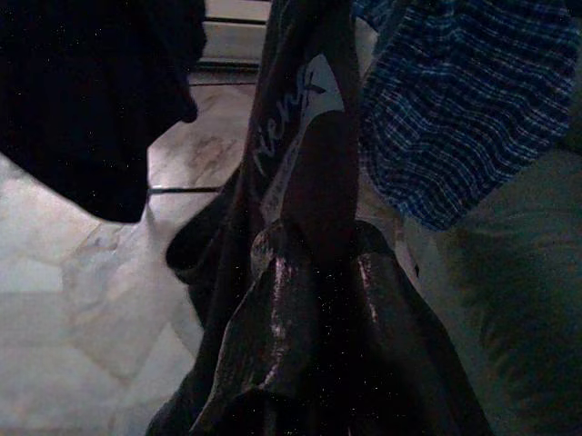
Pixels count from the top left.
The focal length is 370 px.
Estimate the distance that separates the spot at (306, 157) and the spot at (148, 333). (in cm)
83.9
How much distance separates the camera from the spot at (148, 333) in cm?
81.7
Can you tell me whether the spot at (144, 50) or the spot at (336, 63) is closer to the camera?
spot at (336, 63)
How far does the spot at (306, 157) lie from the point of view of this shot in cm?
9.6
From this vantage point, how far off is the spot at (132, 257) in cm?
94.6
